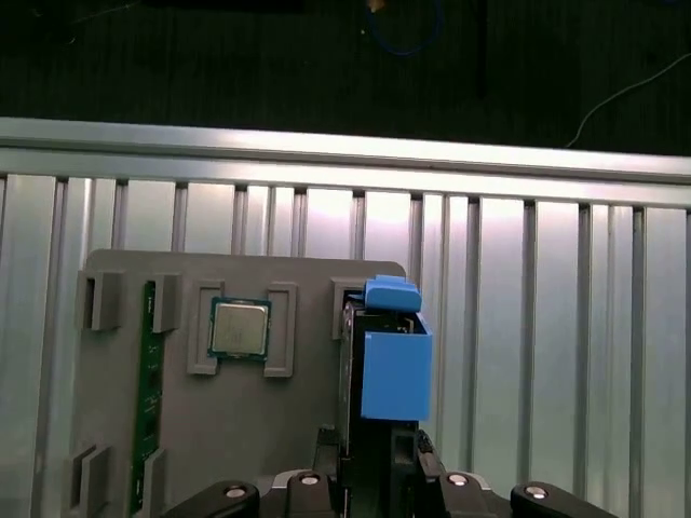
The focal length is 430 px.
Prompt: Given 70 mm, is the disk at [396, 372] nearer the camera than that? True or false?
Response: false

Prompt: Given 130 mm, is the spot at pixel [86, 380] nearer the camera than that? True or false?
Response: false

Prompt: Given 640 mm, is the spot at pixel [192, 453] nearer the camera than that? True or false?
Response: true

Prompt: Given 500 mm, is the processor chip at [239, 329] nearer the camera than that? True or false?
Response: true

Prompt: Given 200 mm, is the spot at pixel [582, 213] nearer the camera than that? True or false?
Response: false

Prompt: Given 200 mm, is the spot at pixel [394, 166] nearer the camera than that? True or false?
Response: false

